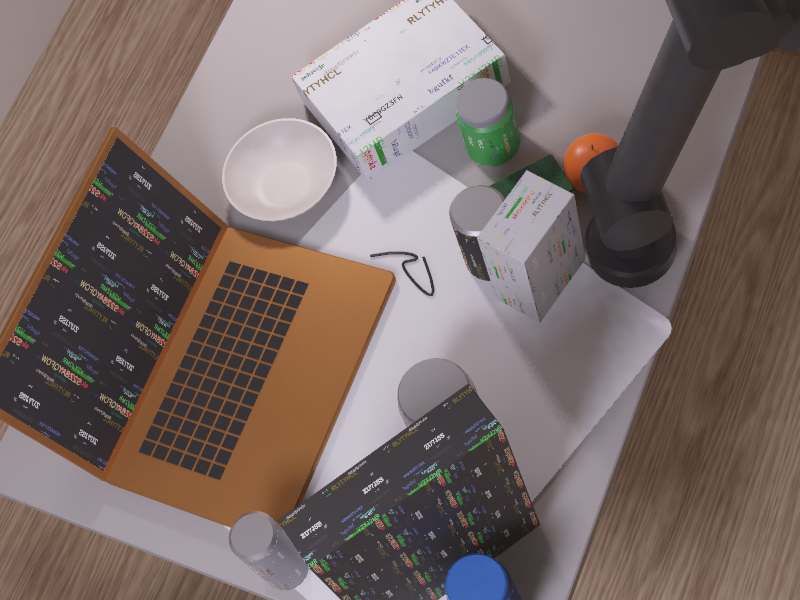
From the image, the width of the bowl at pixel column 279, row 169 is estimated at 0.14 metres.
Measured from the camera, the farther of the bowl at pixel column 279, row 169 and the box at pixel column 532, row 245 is the bowl.
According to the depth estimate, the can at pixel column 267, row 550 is 1.40 metres from the camera.
